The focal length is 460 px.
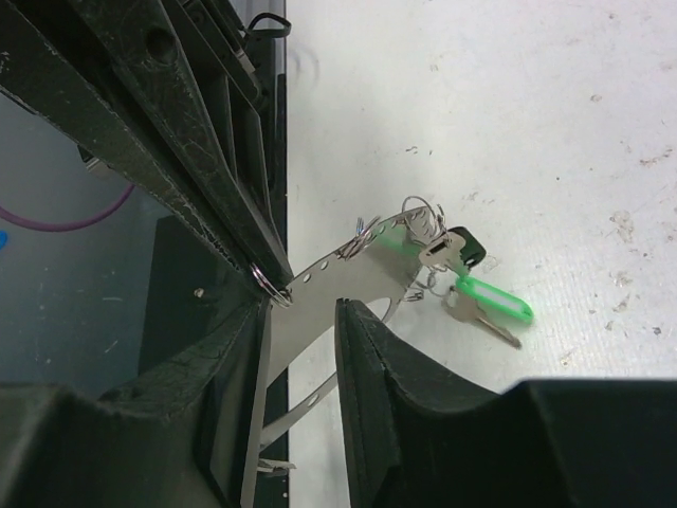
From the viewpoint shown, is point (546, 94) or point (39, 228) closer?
point (546, 94)

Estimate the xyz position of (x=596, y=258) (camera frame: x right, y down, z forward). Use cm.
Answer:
(15.5, 0.3, 28.5)

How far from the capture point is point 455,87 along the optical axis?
1.239 feet

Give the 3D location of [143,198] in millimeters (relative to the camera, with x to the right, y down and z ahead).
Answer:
(-198, -56, 452)

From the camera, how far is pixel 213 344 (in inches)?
3.97

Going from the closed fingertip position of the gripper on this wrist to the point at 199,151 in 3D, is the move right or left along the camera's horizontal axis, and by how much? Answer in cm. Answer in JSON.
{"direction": "left", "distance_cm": 2.9}

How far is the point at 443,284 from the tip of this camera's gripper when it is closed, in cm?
18.0

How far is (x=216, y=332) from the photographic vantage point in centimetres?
10.8

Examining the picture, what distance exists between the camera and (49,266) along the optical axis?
0.463 meters

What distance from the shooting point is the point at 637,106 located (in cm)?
31.7

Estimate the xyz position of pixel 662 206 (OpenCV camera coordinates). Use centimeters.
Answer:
(19.4, -2.8, 28.4)

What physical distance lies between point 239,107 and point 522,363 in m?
0.212

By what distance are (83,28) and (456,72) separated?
0.324m

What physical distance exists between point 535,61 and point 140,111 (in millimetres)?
329

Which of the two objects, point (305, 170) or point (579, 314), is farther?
point (305, 170)

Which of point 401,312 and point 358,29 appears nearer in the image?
point 401,312

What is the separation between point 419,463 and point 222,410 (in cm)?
3.6

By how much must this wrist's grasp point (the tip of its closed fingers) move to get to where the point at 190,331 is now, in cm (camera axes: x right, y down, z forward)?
(-10.7, 4.4, 21.4)

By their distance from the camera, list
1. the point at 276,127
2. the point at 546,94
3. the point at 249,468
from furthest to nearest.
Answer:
the point at 276,127 → the point at 546,94 → the point at 249,468

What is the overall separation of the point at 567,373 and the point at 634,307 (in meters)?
0.053

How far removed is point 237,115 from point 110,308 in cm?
30.3

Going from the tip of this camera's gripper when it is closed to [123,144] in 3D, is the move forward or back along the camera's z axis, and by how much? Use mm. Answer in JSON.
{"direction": "back", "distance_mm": 20}

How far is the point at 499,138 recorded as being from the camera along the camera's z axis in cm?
34.2

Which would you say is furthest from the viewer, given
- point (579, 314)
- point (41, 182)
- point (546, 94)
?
point (41, 182)

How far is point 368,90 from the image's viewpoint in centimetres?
40.9

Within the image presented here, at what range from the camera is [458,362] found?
0.286m

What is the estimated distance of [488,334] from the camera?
11.30 inches
